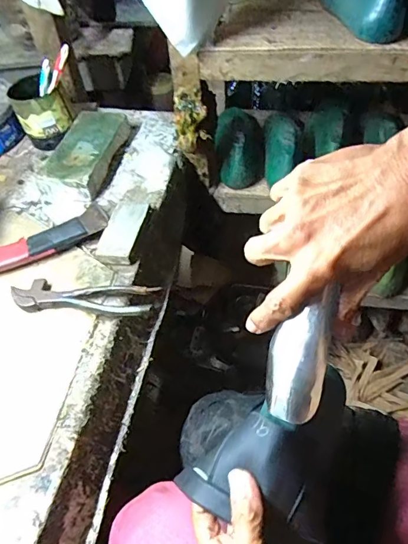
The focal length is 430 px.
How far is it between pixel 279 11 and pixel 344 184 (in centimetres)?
56.8

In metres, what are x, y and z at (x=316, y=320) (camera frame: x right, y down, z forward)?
(0.086, 0.037, 0.323)

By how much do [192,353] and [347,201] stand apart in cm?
62.5

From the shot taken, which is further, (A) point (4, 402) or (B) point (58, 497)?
(A) point (4, 402)

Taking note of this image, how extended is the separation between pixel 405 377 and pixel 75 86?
3.140 feet

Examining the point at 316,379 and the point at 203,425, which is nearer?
the point at 316,379

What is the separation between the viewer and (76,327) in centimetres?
50.6

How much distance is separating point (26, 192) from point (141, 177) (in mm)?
187

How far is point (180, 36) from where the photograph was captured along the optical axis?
1.869ft

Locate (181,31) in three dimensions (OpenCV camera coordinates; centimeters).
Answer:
(-2.9, -32.0, 56.6)

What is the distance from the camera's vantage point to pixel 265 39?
1.982 feet

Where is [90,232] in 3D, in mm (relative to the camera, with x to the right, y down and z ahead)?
(-157, -54, 587)

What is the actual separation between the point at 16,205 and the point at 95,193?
0.131 metres

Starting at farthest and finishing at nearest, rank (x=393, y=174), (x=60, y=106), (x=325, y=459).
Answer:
(x=60, y=106) > (x=325, y=459) > (x=393, y=174)

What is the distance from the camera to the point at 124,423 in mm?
483

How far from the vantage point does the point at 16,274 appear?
560 millimetres

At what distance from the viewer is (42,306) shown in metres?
0.527

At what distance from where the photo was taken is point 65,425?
1.438 ft

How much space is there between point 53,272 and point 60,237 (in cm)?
5.0

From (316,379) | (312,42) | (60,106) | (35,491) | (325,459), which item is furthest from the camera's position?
(60,106)

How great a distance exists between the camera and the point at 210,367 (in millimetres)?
845

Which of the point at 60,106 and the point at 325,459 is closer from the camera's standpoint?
the point at 325,459

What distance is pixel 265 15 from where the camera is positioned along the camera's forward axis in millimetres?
696
